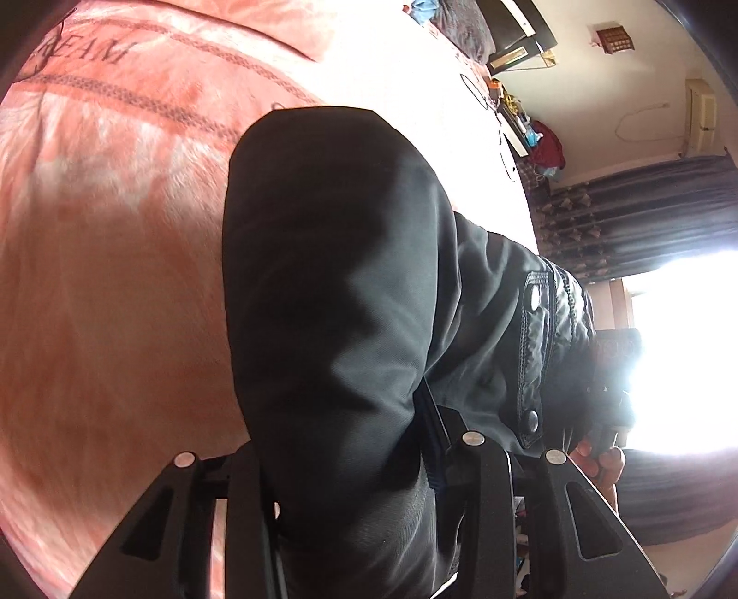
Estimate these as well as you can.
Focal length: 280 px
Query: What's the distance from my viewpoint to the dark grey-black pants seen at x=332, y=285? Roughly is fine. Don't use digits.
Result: Three inches.
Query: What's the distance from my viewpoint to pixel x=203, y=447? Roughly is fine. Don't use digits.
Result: Five inches.
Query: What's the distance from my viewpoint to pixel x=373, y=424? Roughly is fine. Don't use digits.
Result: Three inches.
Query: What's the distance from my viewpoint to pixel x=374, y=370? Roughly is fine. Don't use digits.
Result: Three inches.
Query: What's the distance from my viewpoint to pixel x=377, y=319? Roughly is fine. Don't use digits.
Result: Three inches.
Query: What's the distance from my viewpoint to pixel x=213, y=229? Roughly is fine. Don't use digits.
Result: Six inches.
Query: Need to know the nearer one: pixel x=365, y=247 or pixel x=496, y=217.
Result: Pixel x=365, y=247.
